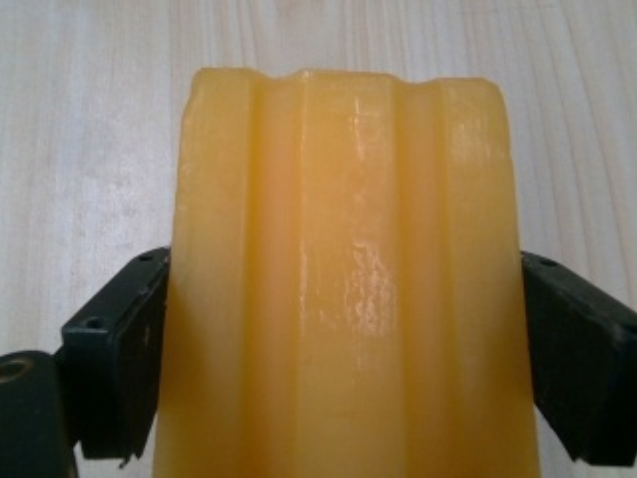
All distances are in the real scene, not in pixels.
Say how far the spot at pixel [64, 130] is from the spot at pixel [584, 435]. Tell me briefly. I get 20 centimetres.
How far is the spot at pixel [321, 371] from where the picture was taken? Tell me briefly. That's 7 centimetres.
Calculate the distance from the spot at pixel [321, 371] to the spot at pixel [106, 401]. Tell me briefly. I get 3 centimetres.
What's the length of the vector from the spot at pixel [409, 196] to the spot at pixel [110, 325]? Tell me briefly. Roughly 6 centimetres in a straight line.
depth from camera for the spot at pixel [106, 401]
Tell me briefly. Approximately 6 centimetres.
